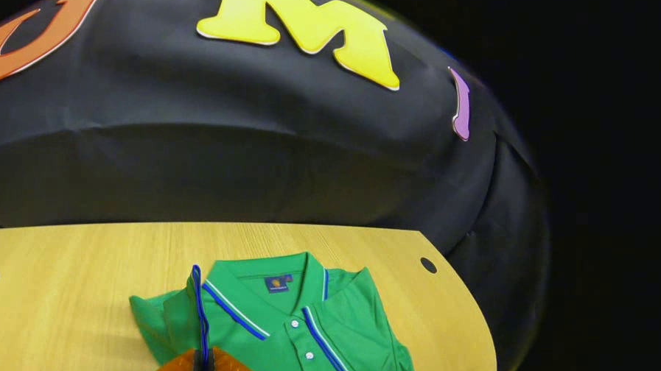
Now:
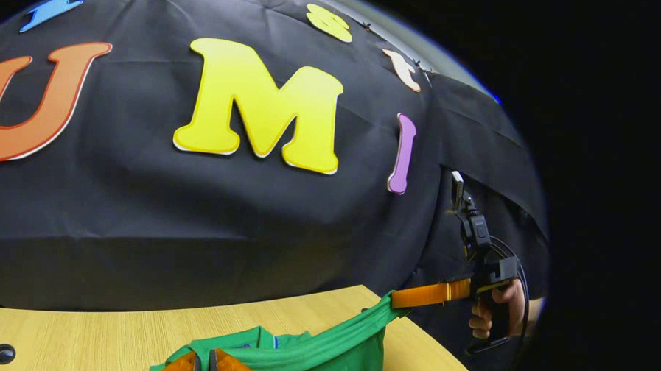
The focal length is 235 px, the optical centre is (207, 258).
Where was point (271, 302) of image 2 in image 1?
[320, 227]
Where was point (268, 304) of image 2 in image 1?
[317, 229]
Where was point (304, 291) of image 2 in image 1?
[359, 224]
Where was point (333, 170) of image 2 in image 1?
[396, 87]
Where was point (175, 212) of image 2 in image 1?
[201, 96]
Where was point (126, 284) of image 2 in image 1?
[138, 188]
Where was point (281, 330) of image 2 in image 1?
[332, 263]
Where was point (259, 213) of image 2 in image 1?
[310, 109]
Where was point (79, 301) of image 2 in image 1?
[84, 213]
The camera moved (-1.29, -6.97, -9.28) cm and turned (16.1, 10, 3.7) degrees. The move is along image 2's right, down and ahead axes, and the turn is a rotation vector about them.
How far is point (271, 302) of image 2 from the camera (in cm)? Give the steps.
Match in image 1: (320, 227)
Lens distortion: too large to triangulate
Estimated depth ≈ 52.2 cm
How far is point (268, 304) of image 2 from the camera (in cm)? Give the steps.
Match in image 1: (317, 229)
Lens distortion: too large to triangulate
Estimated depth ≈ 51.5 cm
